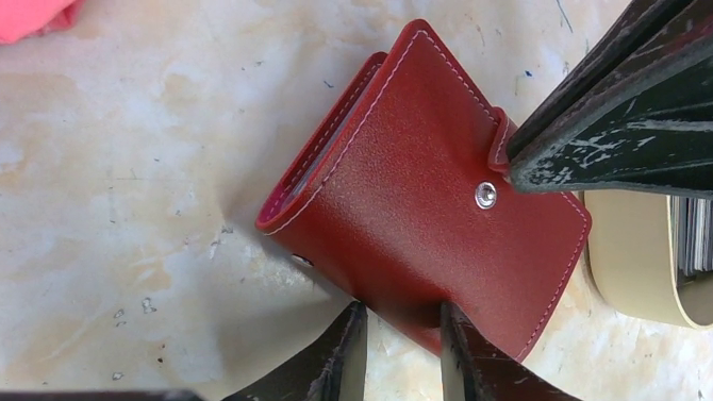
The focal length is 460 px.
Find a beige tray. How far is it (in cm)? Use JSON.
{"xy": [631, 260], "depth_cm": 19.8}
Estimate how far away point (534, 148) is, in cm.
12.3
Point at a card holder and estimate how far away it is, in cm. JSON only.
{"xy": [396, 211], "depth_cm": 13.0}
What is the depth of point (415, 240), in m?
0.136
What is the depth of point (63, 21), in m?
0.105
